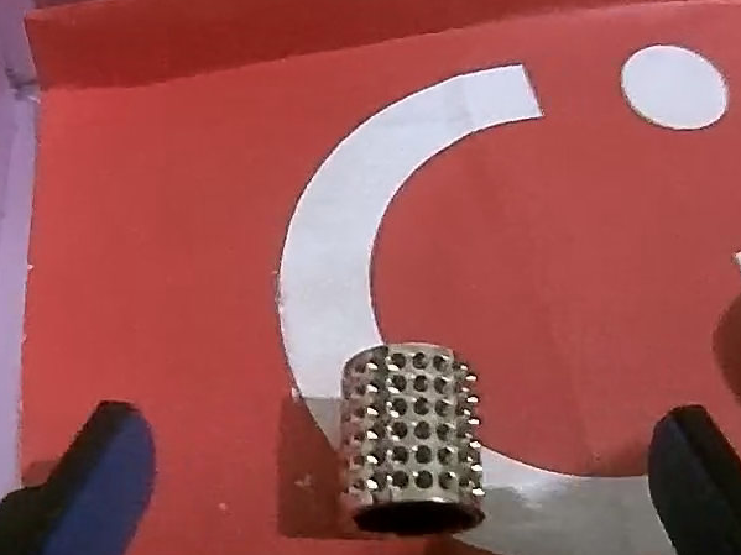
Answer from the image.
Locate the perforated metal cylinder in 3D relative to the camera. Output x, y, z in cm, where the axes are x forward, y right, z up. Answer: (12.0, 0.3, -4.0)
